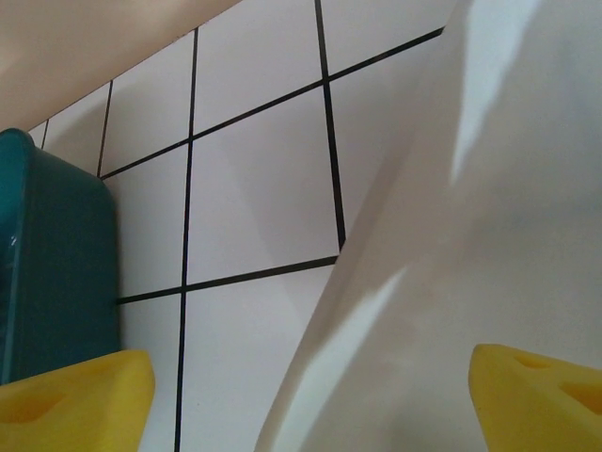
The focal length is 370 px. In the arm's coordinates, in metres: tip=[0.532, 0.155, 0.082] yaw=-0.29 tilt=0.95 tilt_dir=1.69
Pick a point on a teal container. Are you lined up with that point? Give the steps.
Teal container: pixel (59, 317)
Spot straight below the gripper: (387, 370)
Offset right in the picture ≈ -0.158 m
Offset up in the picture ≈ 0.028 m
Picture right, in the arm's axes = (cos(yaw), sin(yaw)) = (cos(-0.29), sin(-0.29)) = (0.958, -0.286)
Picture up, in the arm's axes = (-sin(yaw), cos(yaw)) = (0.286, 0.958)
Move = offset right × picture right + offset up × picture up = -0.158 × (0.958, -0.286) + 0.028 × (0.286, 0.958) = (-0.143, 0.072) m
New position = tip + move = (0.532, 0.155) + (-0.143, 0.072) = (0.389, 0.227) m
Length of the move = √((-0.143)² + 0.072²) = 0.160 m
Lined up (within 0.02 m)? 0.160 ≥ 0.02, so no
